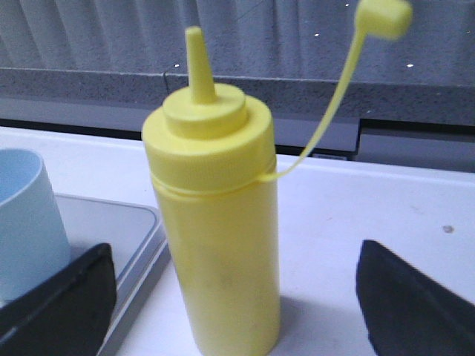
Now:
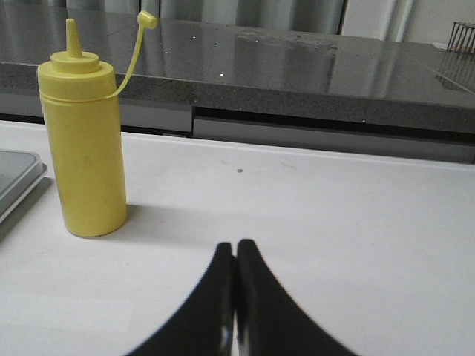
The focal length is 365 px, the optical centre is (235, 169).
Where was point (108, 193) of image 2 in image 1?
[258, 316]
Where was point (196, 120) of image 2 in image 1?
[364, 136]
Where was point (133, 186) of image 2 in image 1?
[284, 255]
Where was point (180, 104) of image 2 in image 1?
[344, 117]
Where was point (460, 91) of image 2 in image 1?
out of view
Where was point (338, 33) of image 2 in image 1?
out of view
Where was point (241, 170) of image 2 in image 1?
[451, 229]
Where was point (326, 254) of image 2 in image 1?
out of view
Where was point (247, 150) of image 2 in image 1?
[451, 185]
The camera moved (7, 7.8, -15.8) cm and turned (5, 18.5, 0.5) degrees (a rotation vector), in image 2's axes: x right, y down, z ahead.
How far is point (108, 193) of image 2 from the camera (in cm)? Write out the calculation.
In image 1: (258, 316)
Lens distortion: small
Without the rotation = (258, 316) rotated by (-5, -18.5, -0.5) degrees = (138, 361)
Shift in y = 361 − 193 = 168 px
Pixels from centre = 361 − 169 = 192 px
Depth = (focal length × move down − pixels from centre × move ahead) ÷ shift = (365 × 7.8 − 192 × (-15.8)) ÷ 168 = (2847 − (-3033.6)) ÷ 168 = 5880.6 ÷ 168 = 35.0 cm
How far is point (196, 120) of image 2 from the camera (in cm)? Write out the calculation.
In image 1: (364, 136)
Lens distortion: small
Without the rotation = (364, 136) rotated by (-5, -18.5, -0.5) degrees = (241, 169)
Shift in y = 169 − 120 = 49 px
Pixels from centre = 169 − 169 = 0 px
Depth = (focal length × move down − pixels from centre × move ahead) ÷ shift = (365 × 7.8 − 0 × (-15.8)) ÷ 49 = (2847 − 0) ÷ 49 = 2847 ÷ 49 = 58.1 cm
